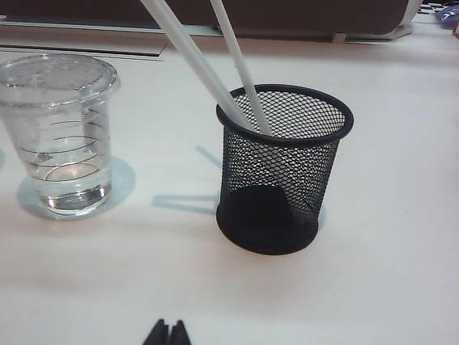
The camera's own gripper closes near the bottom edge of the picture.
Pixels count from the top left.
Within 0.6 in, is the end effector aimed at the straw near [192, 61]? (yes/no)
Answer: no
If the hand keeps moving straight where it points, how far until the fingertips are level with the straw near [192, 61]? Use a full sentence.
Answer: The straw near [192, 61] lies ahead of the gripper tips, along the gripper axis, by 16.6 cm.
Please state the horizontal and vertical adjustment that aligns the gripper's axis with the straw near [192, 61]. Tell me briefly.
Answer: Shift 0.2 cm left and 3.4 cm up.
